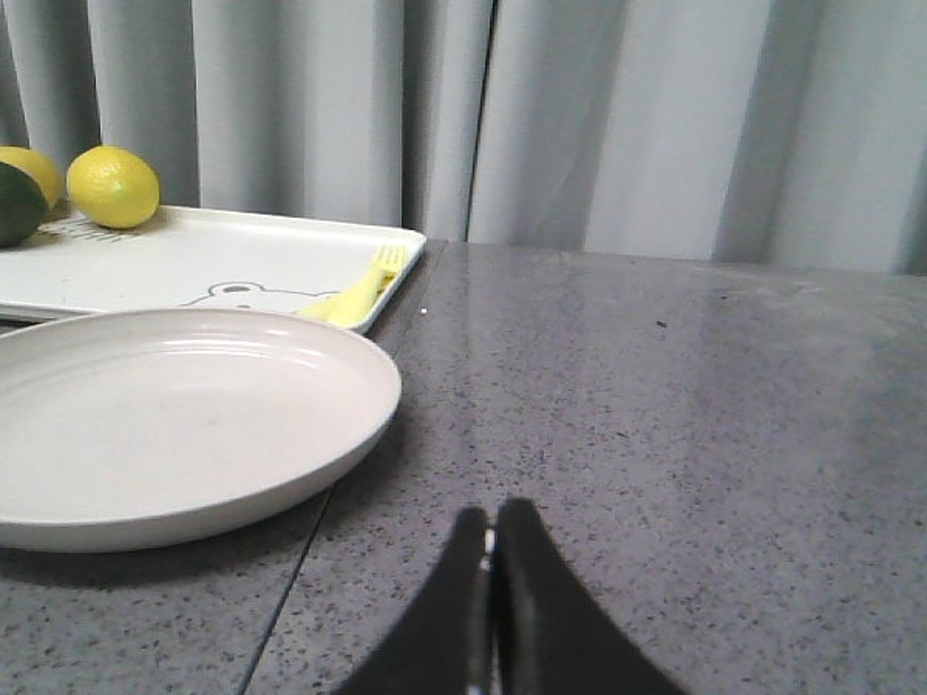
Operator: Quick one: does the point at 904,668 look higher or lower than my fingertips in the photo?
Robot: The point at 904,668 is lower in the photo.
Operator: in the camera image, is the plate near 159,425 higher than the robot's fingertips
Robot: Yes.
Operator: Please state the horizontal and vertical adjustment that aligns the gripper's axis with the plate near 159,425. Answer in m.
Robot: The sideways and vertical offset from the gripper's axis to the plate near 159,425 is 0.146 m to the left and 0.075 m down.
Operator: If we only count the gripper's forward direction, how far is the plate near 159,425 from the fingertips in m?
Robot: The gripper's remaining advance to be level with the plate near 159,425 is 0.205 m.
